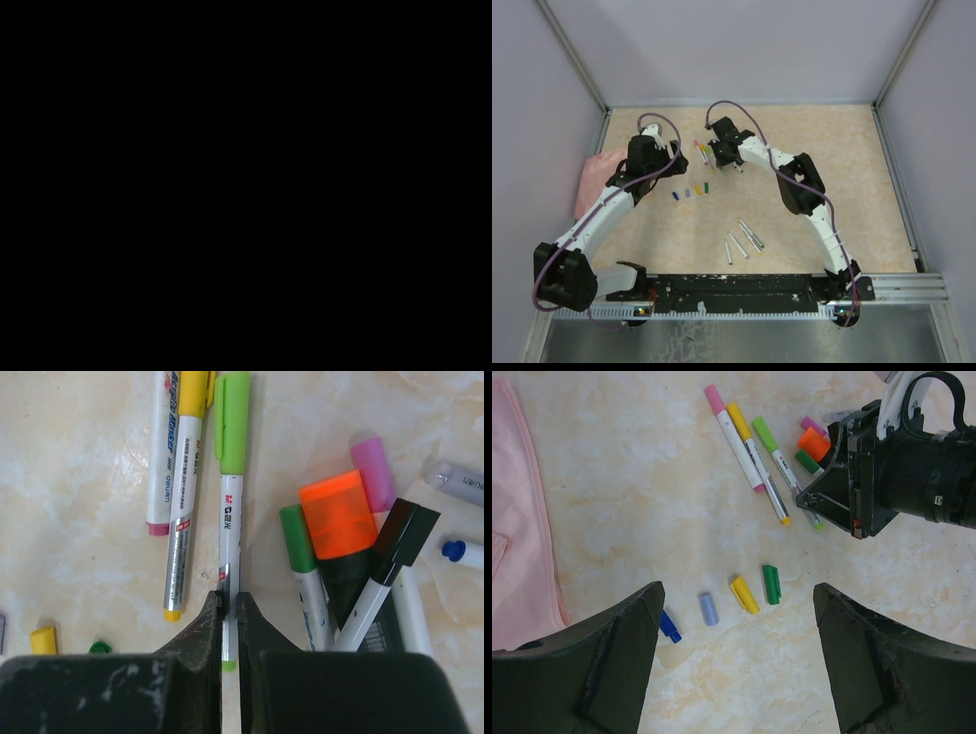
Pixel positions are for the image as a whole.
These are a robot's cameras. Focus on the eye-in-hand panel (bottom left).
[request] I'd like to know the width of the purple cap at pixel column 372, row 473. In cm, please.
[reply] 1.2 cm
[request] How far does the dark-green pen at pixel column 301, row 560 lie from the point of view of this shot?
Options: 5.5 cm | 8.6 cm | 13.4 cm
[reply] 13.4 cm
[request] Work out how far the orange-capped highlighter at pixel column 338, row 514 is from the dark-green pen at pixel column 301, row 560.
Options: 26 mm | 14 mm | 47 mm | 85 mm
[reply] 26 mm
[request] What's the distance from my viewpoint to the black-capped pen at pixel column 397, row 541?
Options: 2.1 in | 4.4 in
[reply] 4.4 in
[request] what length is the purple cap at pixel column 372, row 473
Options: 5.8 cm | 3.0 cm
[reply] 3.0 cm
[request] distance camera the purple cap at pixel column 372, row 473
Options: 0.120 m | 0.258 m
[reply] 0.120 m
